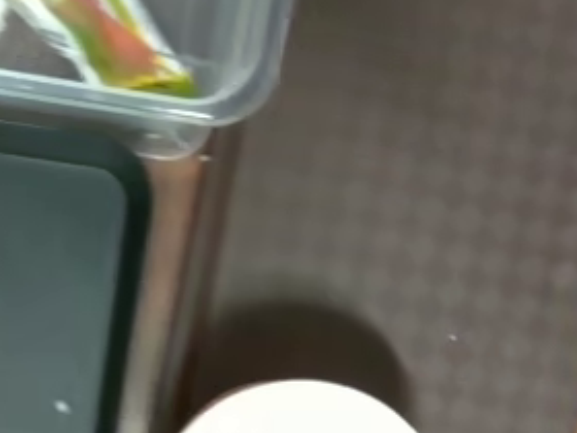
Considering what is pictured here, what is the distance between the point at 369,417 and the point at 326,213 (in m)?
0.092

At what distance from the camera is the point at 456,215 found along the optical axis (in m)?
0.329

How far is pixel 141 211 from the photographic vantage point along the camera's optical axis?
11.19 inches

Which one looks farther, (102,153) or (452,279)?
(452,279)

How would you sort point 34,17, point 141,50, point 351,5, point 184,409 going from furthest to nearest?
point 351,5
point 184,409
point 141,50
point 34,17

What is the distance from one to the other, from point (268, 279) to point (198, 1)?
127mm

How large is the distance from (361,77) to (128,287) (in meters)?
0.141

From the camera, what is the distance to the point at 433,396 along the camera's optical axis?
1.068 feet

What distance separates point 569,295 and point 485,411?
0.220 feet

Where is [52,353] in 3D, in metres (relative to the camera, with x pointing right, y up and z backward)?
(-0.104, -0.061, -0.281)

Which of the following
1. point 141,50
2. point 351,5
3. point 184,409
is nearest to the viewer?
point 141,50

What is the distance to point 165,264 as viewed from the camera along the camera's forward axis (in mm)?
294

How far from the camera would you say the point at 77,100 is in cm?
19.4

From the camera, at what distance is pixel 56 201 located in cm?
28.3

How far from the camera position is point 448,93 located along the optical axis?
1.078ft

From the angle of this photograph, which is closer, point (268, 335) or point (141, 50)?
point (141, 50)

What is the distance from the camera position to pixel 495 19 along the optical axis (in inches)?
13.18

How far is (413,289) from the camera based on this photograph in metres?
0.323

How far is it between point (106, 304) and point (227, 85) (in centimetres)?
12.9

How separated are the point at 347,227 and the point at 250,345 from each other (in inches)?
2.72

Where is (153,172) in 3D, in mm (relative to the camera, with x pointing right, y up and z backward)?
(-60, 20, -293)

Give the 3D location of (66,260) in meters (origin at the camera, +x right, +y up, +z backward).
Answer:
(-0.098, -0.019, -0.284)

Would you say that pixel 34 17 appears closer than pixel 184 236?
Yes
